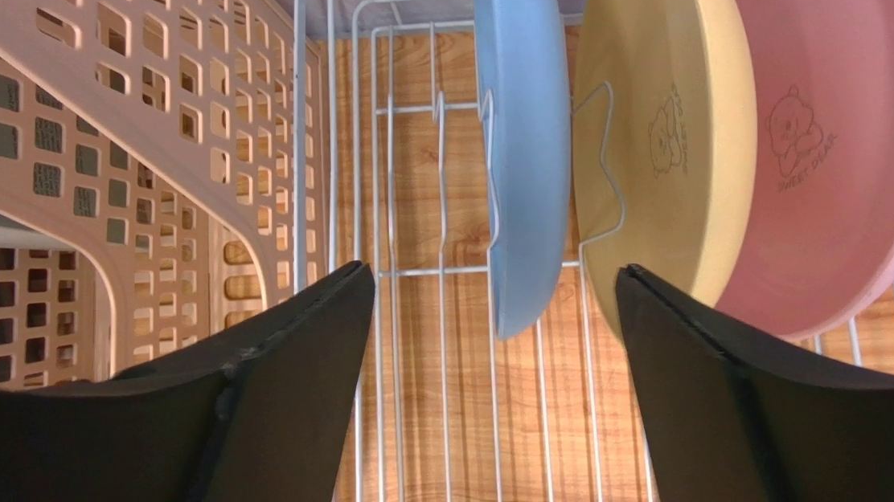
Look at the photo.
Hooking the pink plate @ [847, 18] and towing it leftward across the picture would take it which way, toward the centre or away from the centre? toward the centre
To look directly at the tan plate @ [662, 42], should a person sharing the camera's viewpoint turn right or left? right
